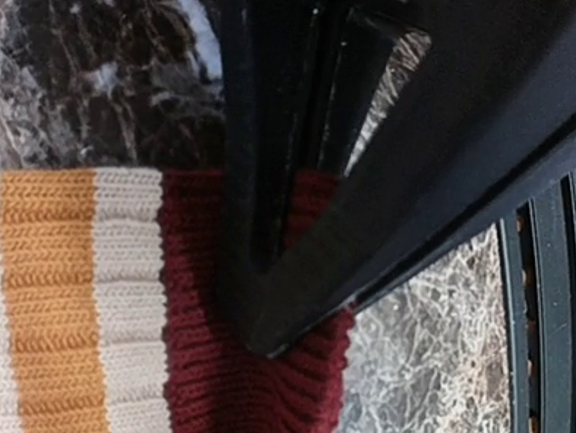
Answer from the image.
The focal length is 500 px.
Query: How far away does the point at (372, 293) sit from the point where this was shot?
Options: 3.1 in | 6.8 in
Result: 3.1 in
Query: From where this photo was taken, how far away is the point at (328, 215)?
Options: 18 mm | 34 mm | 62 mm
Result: 62 mm
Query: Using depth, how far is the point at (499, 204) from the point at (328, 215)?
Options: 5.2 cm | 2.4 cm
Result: 2.4 cm
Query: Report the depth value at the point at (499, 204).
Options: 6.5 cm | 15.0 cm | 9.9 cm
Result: 6.5 cm
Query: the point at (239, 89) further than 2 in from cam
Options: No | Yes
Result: Yes
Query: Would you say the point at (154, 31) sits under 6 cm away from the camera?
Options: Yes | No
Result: No
